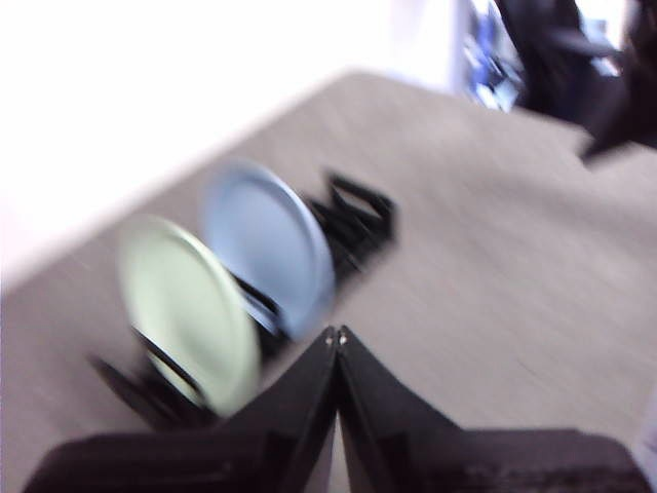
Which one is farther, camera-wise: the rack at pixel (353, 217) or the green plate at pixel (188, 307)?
the rack
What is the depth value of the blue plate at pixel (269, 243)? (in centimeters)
57.2 cm
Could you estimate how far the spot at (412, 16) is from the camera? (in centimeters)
129.1 cm
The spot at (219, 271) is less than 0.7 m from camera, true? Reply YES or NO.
YES
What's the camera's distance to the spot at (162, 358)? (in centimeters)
48.0 cm
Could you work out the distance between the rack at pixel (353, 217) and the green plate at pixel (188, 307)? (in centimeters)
24.7 cm
